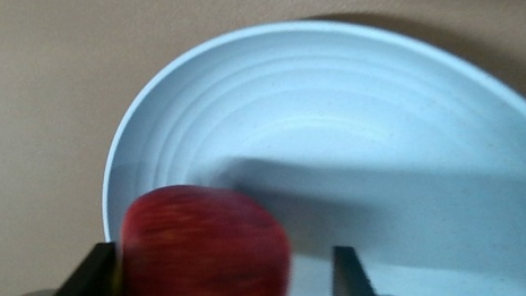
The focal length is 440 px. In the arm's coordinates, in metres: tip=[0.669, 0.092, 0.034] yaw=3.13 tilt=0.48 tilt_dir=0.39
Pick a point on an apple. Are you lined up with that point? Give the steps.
Apple: at (205, 254)
Going straight down, the gripper lands at: (224, 277)
Error right in the picture ≈ 0.004 m
Error up in the picture ≈ 0.022 m
Picture right, in the arm's axes = (cos(yaw), sin(yaw)) = (cos(3.13), sin(3.13)) = (-1.000, 0.012)
Picture up, in the arm's axes = (-sin(yaw), cos(yaw)) = (-0.012, -1.000)
Move = error right · picture right + error up · picture up = 0.004 · (-1.000, 0.012) + 0.022 · (-0.012, -1.000) = (-0.004, -0.022) m
Target = tip + move = (0.669, 0.092) + (-0.004, -0.022) = (0.665, 0.070) m
Distance to move = √((-0.004)² + (-0.022)²) = 0.022 m
Lined up (within 0.02 m)? 0.022 ≥ 0.02, so no
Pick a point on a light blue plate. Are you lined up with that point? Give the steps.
Light blue plate: at (380, 145)
Going straight down, the gripper lands at: (224, 277)
Error right in the picture ≈ 0.049 m
Error up in the picture ≈ 0.049 m
Picture right, in the arm's axes = (cos(yaw), sin(yaw)) = (cos(3.13), sin(3.13)) = (-1.000, 0.012)
Picture up, in the arm's axes = (-sin(yaw), cos(yaw)) = (-0.012, -1.000)
Move = error right · picture right + error up · picture up = 0.049 · (-1.000, 0.012) + 0.049 · (-0.012, -1.000) = (-0.050, -0.048) m
Target = tip + move = (0.669, 0.092) + (-0.050, -0.048) = (0.619, 0.044) m
Distance to move = √((-0.050)² + (-0.048)²) = 0.069 m
Lined up (within 0.02 m)? 0.069 ≥ 0.02, so no
